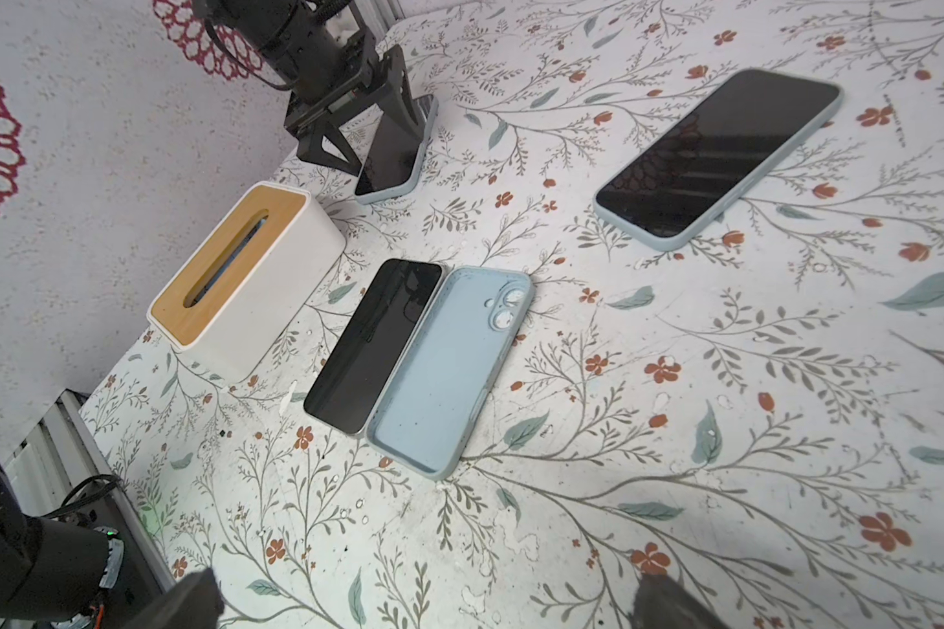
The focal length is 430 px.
- Work out how far the phone case at (418, 425) is from the camera's viewpoint. (in cm) A rough figure will do.
- 30 cm.
- Figure out the length of the phone case at (418, 425). (in cm) A rough figure will do.
- 15 cm.
